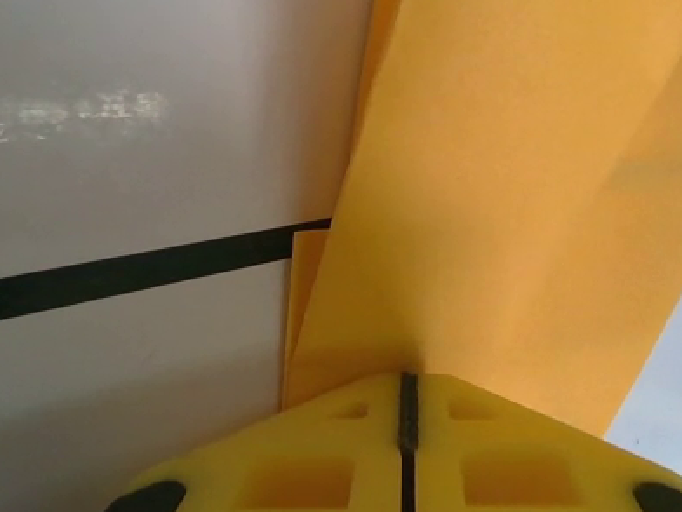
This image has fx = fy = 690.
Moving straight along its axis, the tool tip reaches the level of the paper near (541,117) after 2.8 centimeters.
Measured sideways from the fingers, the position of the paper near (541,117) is 2.0 centimeters to the right.
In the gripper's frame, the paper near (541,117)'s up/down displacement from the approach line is 3.1 centimeters up.
